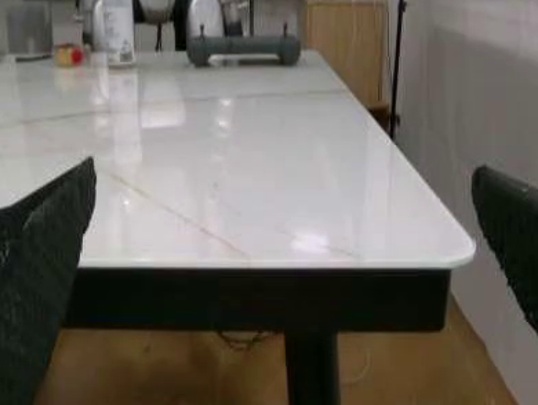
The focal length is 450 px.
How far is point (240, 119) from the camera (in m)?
0.535
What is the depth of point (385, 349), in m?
1.450
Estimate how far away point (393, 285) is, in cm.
27.8
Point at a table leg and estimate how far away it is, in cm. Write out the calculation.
Location: (311, 354)
Opposite edges: (289, 402), (339, 400)
Size in the image = √((339 − 289)² + (402 − 400)²) = 50 px
Actual size ≈ 4.3 cm
Distance = focal length × actual size / size in the image = 450 × 4.3 / 50 = 38.7 cm
